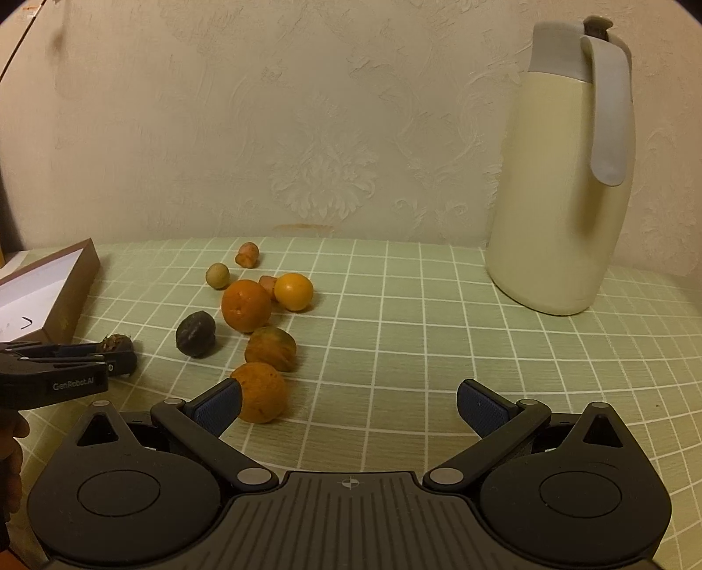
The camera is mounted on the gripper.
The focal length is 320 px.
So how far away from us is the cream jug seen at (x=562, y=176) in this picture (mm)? 203 millimetres
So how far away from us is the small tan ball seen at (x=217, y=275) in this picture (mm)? 311 millimetres
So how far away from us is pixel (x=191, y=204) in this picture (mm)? 414 millimetres
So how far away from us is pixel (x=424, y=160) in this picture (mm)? 346 millimetres
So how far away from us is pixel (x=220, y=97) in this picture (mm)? 320 millimetres
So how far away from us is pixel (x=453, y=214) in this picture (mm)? 380 millimetres
